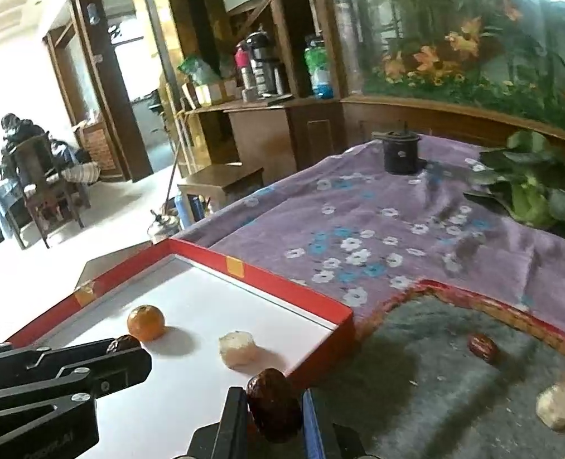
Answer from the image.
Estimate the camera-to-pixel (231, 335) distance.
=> 24.3 cm
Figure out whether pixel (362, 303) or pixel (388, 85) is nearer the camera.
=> Pixel (362, 303)
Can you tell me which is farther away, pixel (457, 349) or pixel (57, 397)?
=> Pixel (457, 349)
